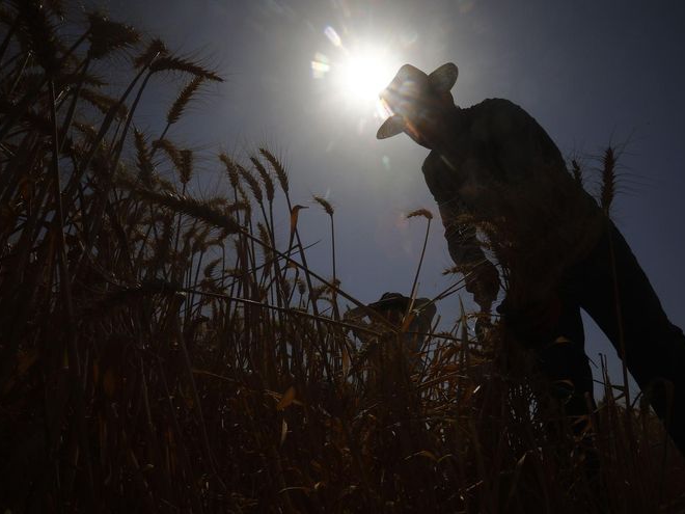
Along the camera's viewing axis, the long-sleeved shirt is 1.6 metres out.
Measured across, the long-sleeved shirt comes to 0.4 metres.
